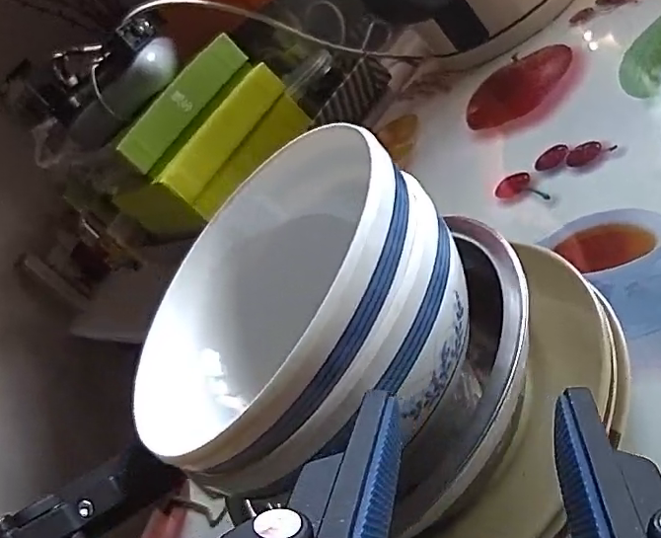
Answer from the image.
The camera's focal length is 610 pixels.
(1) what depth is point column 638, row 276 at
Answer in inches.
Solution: Its depth is about 8.1 inches.
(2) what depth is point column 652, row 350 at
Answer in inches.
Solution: Its depth is about 7.2 inches.
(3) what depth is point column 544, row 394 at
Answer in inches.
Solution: Its depth is about 7.0 inches.
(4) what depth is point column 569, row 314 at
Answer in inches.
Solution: Its depth is about 7.2 inches.
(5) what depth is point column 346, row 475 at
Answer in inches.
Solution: Its depth is about 3.7 inches.
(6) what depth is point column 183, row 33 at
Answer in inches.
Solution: Its depth is about 23.9 inches.
